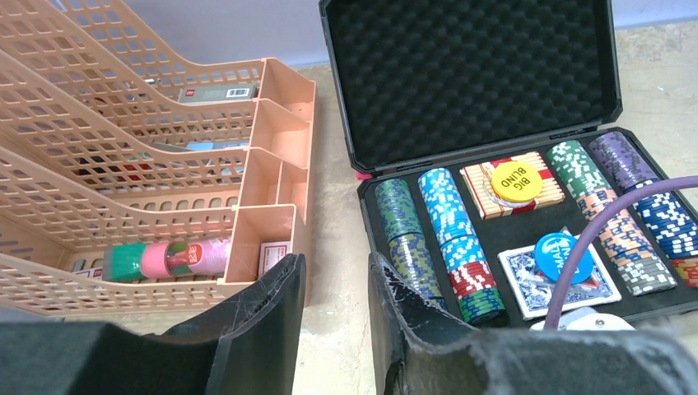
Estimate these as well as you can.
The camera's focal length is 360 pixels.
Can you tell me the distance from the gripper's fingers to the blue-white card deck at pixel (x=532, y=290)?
roughly 25.4 centimeters
